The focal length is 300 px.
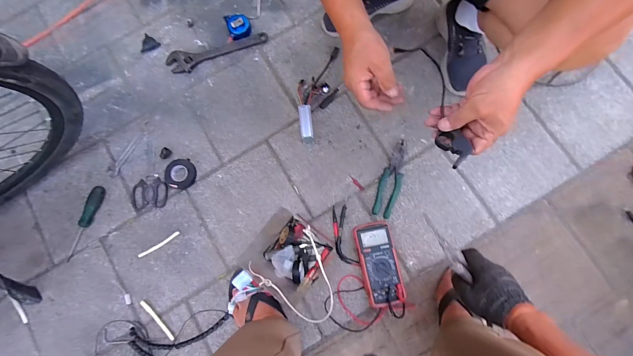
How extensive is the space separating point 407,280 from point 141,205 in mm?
696

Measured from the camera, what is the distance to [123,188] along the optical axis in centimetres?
78.5

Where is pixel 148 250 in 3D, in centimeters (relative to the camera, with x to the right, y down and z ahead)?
(-42.2, 18.3, 75.0)

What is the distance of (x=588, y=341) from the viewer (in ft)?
2.190

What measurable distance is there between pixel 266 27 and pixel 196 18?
21.3 cm

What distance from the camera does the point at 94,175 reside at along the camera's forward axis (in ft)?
2.621

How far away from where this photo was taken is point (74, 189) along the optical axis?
776 mm

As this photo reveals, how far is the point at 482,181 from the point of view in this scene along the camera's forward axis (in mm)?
747

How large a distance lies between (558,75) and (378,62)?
63.2 cm

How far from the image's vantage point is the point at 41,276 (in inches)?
29.79

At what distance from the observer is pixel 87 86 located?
0.842 m

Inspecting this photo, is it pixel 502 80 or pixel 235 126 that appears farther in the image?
pixel 235 126

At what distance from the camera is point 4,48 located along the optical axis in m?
0.443

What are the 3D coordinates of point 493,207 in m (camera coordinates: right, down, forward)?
(0.436, 0.073, 0.734)

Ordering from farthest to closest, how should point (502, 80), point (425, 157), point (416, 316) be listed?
point (425, 157) → point (416, 316) → point (502, 80)

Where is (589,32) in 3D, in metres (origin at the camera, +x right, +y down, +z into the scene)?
(0.323, -0.171, 0.351)

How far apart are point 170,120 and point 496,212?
0.884 meters

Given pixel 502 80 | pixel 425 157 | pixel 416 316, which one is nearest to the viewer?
pixel 502 80

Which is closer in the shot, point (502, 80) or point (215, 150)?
point (502, 80)

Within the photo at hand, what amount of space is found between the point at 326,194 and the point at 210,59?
503 millimetres

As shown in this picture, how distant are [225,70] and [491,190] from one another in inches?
30.45

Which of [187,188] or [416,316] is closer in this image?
[416,316]

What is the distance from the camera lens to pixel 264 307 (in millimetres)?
670
